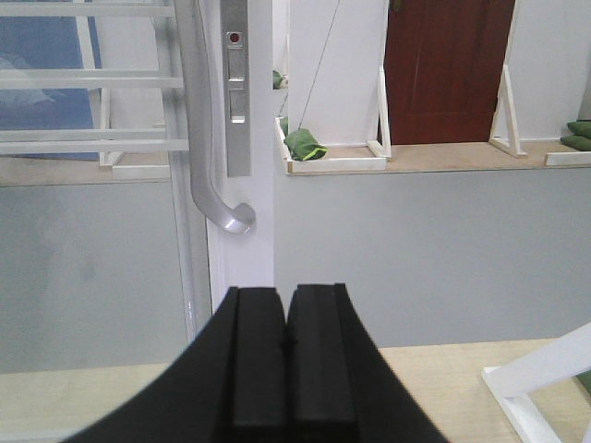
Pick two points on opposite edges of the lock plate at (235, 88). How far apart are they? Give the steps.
Actual span ≈ 2.4 cm
Edges: (225, 88), (248, 88)
Apparent span = 248 - 225 = 23 px
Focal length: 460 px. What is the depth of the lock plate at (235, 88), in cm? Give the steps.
Distance from the camera = focal length · actual span / apparent span = 460 · 2.4 / 23 = 48.0 cm
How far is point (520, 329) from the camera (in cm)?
146.6
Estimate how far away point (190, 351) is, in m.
0.090
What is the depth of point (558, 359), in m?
0.979
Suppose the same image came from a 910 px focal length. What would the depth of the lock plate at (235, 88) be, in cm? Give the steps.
Distance from the camera = focal length · actual span / apparent span = 910 · 2.4 / 23 = 95.0 cm
